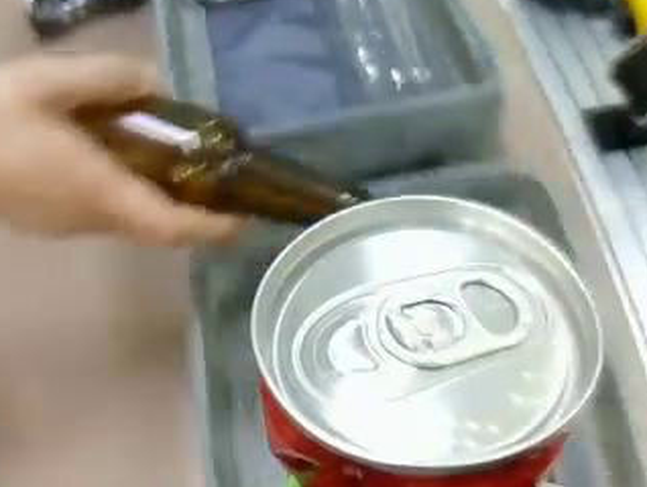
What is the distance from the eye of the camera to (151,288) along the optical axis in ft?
1.690

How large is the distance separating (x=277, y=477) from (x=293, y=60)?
343 millimetres

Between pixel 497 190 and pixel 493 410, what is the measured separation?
0.363 metres

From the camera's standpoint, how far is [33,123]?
303 millimetres

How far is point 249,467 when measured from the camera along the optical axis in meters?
0.426

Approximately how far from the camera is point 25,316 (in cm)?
51.2

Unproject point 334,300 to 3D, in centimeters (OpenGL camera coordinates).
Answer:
(0.2, -0.8, -11.0)

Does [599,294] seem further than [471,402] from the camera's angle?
Yes

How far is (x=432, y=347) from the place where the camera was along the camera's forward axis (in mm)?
104

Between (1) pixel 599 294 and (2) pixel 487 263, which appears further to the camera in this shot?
(1) pixel 599 294

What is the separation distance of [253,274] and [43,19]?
1.191 feet

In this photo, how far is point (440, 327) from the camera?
0.106 m

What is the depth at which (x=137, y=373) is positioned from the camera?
0.482 m

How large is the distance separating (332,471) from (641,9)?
2.565ft

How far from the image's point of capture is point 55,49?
0.659 metres

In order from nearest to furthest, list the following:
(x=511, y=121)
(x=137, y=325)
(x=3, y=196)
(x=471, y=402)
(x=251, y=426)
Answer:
(x=471, y=402) < (x=3, y=196) < (x=251, y=426) < (x=137, y=325) < (x=511, y=121)

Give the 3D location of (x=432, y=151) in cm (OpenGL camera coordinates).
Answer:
(7.3, 6.1, -48.5)

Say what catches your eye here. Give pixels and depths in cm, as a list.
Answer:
- crushed red can (424, 371): 10.2 cm
